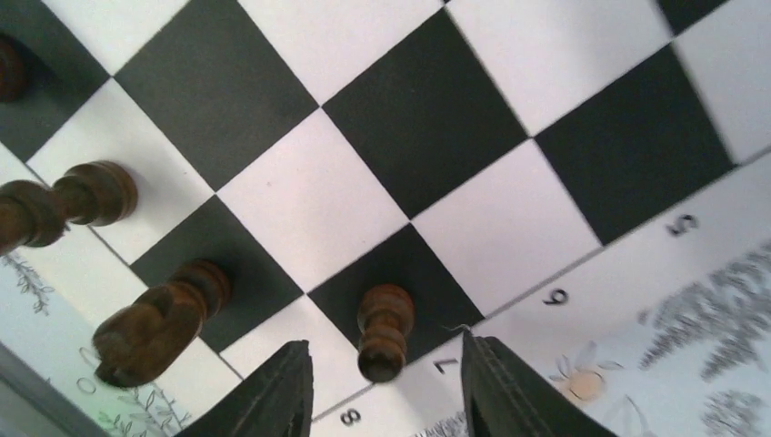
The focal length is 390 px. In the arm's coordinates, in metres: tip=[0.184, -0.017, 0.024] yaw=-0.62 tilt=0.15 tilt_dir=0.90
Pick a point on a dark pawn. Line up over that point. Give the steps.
Dark pawn: pixel (386, 309)
Where the gripper would land: (395, 361)
Error right in the image ≈ -0.001 m
Error up in the image ≈ 0.009 m
Image right, in the arm's axes = (cos(yaw), sin(yaw)) = (cos(-0.62), sin(-0.62)) = (0.814, -0.581)
Image up, in the arm's axes = (-sin(yaw), cos(yaw)) = (0.581, 0.814)
Move = error right × image right + error up × image up = -0.001 × (0.814, -0.581) + 0.009 × (0.581, 0.814) = (0.004, 0.008) m
New position = tip + move = (0.184, -0.017) + (0.004, 0.008) = (0.188, -0.009) m
Distance to move = √(0.004² + 0.008²) = 0.009 m
Lined up to begin with (within 0.02 m)? 0.009 < 0.02, so yes
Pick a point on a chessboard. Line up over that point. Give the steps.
Chessboard: pixel (494, 154)
Where the gripper would land: (395, 361)
Error right in the image ≈ 0.026 m
Error up in the image ≈ 0.048 m
Image right, in the arm's axes = (cos(yaw), sin(yaw)) = (cos(-0.62), sin(-0.62)) = (0.814, -0.581)
Image up, in the arm's axes = (-sin(yaw), cos(yaw)) = (0.581, 0.814)
Move = error right × image right + error up × image up = 0.026 × (0.814, -0.581) + 0.048 × (0.581, 0.814) = (0.049, 0.024) m
New position = tip + move = (0.184, -0.017) + (0.049, 0.024) = (0.233, 0.007) m
Distance to move = √(0.049² + 0.024²) = 0.055 m
Lined up to begin with (within 0.02 m)? 0.055 ≥ 0.02, so no
